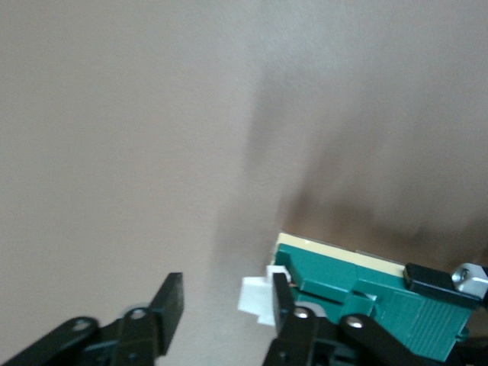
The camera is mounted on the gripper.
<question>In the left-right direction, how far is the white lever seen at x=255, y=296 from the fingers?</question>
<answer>1.7 cm right.</answer>
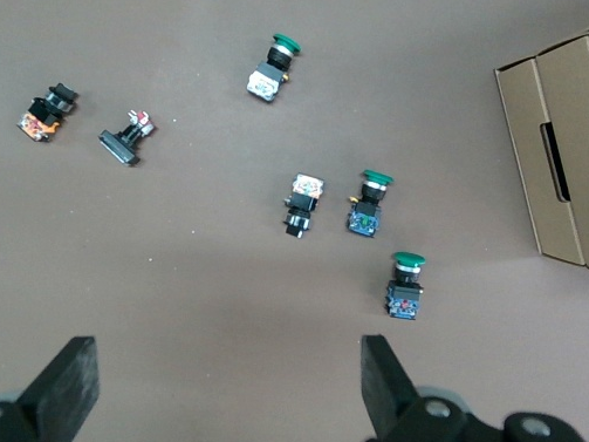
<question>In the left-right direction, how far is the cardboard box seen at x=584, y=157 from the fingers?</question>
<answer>32.9 cm right.</answer>
